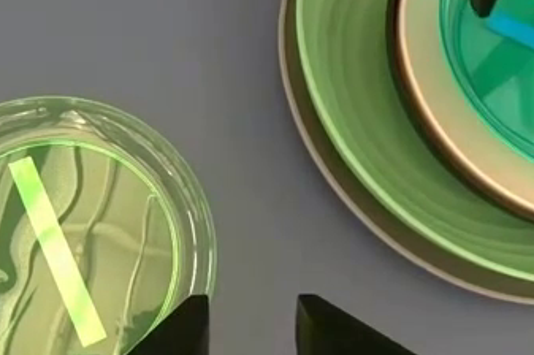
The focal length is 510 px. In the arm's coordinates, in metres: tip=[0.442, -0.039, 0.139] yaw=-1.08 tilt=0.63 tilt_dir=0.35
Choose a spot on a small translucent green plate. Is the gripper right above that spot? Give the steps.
Small translucent green plate: pixel (43, 252)
Where the gripper would land: (196, 346)
Offset right in the picture ≈ -0.074 m
Offset up in the picture ≈ 0.043 m
Picture right, in the arm's axes = (cos(yaw), sin(yaw)) = (cos(-1.08), sin(-1.08)) = (0.471, -0.882)
Picture up, in the arm's axes = (-sin(yaw), cos(yaw)) = (0.882, 0.471)
Move = offset right × picture right + offset up × picture up = -0.074 × (0.471, -0.882) + 0.043 × (0.882, 0.471) = (0.003, 0.086) m
New position = tip + move = (0.442, -0.039) + (0.003, 0.086) = (0.445, 0.047) m
Length of the move = √(0.003² + 0.086²) = 0.086 m
Lined up (within 0.02 m)? 0.086 ≥ 0.02, so no
